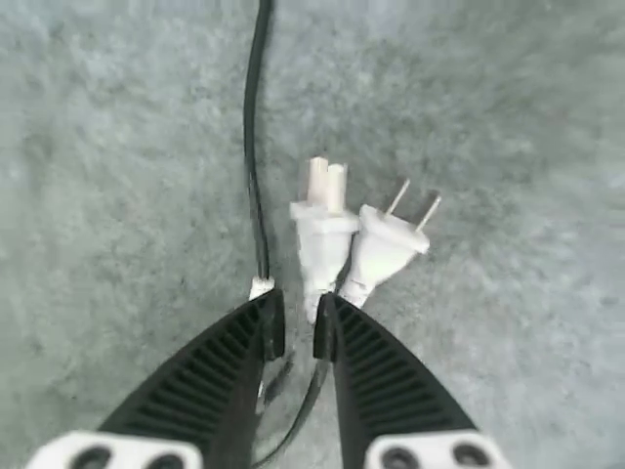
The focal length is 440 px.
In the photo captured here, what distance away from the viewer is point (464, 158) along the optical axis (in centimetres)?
15.3

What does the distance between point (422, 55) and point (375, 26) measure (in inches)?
0.70

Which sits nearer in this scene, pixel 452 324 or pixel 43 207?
pixel 43 207

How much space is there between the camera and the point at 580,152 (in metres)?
0.157

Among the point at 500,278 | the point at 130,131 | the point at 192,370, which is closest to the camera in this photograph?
the point at 192,370

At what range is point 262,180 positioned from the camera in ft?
0.492

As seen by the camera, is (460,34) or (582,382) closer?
(460,34)

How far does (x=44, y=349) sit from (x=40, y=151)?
0.069m

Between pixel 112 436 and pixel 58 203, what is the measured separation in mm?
94

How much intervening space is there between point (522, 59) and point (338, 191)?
0.073 metres

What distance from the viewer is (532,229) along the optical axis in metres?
0.166

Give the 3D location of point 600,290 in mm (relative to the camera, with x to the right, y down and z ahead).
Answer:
(117, 23, 178)

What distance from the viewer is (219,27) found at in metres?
0.134

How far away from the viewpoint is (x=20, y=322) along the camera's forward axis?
155 millimetres

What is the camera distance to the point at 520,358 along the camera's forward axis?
185 mm

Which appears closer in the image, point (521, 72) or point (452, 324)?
point (521, 72)

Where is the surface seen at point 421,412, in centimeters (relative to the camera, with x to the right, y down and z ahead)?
(2.2, 3.5, 8.7)

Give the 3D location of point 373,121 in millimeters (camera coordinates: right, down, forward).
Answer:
(22, -37, 149)

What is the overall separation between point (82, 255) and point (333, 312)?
0.088m

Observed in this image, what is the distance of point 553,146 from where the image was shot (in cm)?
15.5

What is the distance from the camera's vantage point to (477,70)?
0.475 feet

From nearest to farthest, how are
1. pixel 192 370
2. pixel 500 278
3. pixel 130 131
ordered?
pixel 192 370, pixel 130 131, pixel 500 278

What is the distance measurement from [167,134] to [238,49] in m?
0.034
